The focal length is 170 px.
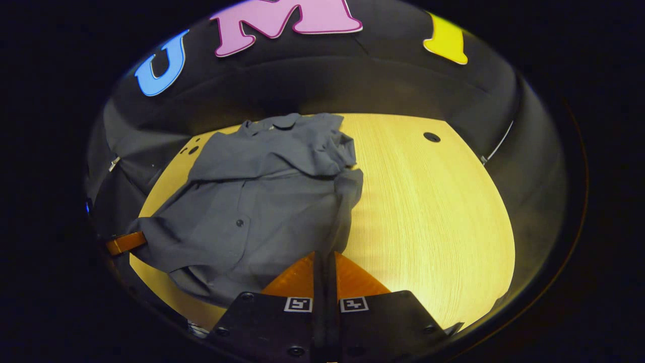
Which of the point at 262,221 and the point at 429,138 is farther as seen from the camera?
the point at 429,138

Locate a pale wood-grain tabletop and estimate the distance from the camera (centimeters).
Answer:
(434, 212), 23.1 centimeters

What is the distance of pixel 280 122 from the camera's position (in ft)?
1.45

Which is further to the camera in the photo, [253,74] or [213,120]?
[213,120]

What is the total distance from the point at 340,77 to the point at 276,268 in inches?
18.88

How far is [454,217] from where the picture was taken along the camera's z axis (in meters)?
0.21

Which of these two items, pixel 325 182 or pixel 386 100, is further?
pixel 386 100

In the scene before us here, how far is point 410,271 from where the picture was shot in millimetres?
174

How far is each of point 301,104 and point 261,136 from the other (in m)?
0.16

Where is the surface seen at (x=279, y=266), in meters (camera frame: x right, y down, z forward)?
(-0.061, 0.128, 0.193)

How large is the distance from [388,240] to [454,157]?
31.3 centimetres

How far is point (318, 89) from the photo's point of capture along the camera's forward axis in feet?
1.22

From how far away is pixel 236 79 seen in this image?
30.2 centimetres

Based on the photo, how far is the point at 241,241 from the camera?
0.22 m

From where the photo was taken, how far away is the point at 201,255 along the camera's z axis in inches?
7.68

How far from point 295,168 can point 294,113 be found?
0.900 feet

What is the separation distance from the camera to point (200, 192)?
0.29 meters

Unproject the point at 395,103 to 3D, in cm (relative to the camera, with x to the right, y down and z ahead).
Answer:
(21.7, -28.0, 39.4)
